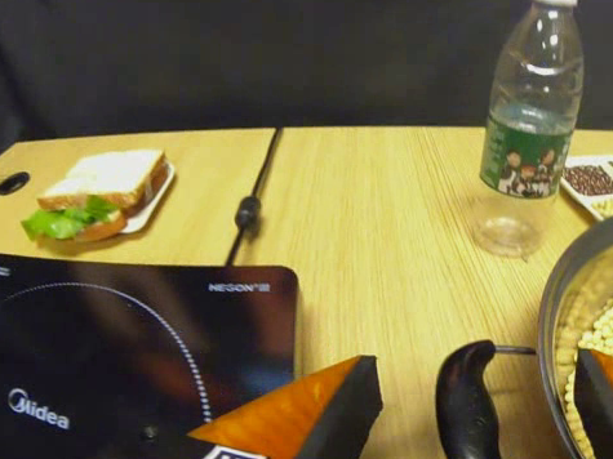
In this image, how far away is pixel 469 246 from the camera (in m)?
0.279

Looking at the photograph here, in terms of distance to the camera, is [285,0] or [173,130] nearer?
[285,0]

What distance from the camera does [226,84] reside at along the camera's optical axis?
56.4cm

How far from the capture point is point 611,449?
0.075 meters

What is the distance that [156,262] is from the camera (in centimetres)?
33.0

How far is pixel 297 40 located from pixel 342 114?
0.139 m

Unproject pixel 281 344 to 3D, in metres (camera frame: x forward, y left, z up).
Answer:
(0.192, 0.015, -0.061)

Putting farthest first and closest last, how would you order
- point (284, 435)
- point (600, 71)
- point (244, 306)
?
point (600, 71)
point (244, 306)
point (284, 435)

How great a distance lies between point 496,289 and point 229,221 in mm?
231

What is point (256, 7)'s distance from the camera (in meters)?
0.487

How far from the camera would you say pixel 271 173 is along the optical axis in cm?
41.3

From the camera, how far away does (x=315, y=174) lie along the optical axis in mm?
396

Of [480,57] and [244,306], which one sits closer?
[244,306]

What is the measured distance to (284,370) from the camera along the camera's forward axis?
0.179 m

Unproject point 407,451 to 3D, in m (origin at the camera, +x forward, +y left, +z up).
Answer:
(0.170, -0.036, -0.123)

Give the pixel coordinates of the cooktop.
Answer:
(120, 347)

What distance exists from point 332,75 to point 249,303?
1.416ft

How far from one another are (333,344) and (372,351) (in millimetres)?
23
